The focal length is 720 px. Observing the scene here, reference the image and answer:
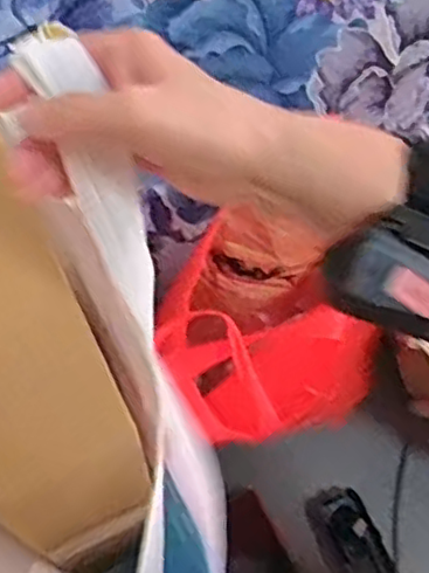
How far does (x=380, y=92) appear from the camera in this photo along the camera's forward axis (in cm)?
86.1

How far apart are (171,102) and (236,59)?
0.515 m

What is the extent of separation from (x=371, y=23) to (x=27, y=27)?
397 mm

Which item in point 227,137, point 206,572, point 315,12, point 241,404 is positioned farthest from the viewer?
point 315,12

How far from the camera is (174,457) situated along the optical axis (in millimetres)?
428

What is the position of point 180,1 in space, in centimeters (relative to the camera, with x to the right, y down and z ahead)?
(-3.8, -31.8, 76.9)

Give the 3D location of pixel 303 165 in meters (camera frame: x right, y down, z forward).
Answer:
(0.039, -0.053, 0.312)

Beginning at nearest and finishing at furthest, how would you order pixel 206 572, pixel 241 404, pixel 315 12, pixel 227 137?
1. pixel 227 137
2. pixel 206 572
3. pixel 241 404
4. pixel 315 12

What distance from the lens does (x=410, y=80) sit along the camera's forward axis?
87.9 cm

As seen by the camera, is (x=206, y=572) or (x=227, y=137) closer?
(x=227, y=137)

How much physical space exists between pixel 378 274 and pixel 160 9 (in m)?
0.582

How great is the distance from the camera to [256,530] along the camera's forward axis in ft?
2.849

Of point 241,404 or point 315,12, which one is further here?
point 315,12

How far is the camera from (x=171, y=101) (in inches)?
11.93

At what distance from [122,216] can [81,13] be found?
45.3 centimetres

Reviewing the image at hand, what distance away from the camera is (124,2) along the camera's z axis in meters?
0.753

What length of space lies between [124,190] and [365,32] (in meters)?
0.574

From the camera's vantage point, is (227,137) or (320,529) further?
(320,529)

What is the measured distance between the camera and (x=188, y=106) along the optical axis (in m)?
0.304

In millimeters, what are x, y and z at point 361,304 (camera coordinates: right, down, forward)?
(59, 6, 291)

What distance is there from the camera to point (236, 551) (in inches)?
33.81

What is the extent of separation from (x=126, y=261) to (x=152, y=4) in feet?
1.618

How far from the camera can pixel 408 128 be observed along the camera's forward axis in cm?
90.4
